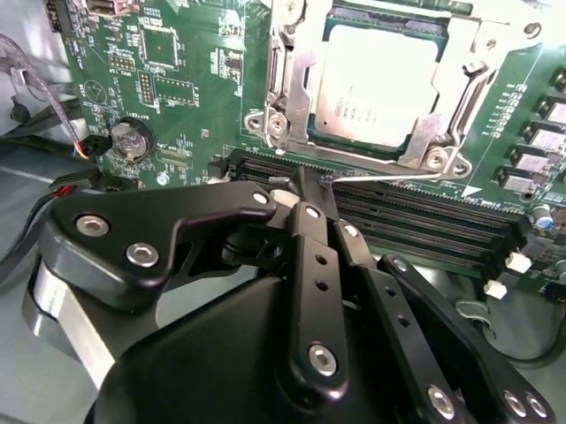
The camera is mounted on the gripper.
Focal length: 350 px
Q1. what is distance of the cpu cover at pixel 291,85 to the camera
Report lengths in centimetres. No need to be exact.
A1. Around 14 cm

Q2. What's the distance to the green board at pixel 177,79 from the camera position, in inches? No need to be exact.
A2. Around 6 in

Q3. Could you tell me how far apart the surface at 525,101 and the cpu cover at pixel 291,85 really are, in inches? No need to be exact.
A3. Around 3 in

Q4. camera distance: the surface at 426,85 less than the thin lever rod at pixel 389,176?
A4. Yes

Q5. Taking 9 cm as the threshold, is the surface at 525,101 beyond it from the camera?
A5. Yes

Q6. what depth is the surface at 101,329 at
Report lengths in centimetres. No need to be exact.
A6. Around 6 cm

